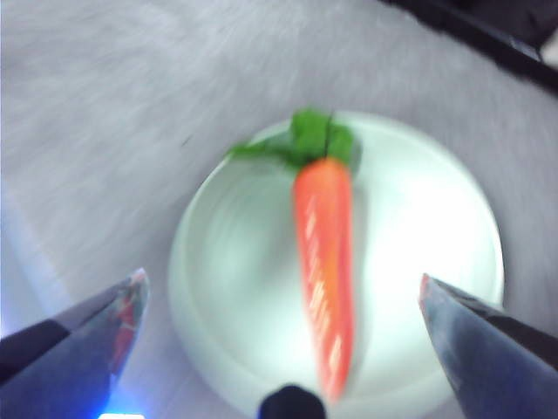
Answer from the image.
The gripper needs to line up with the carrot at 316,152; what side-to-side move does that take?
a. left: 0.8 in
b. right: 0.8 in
b
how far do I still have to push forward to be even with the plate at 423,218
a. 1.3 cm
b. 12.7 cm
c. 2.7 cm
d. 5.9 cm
b
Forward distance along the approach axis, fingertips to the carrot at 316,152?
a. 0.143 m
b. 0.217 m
a
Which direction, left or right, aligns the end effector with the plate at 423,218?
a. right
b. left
a
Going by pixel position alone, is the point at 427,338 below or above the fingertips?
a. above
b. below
b
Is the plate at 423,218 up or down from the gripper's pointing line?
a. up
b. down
b
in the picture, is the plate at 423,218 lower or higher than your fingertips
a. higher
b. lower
a
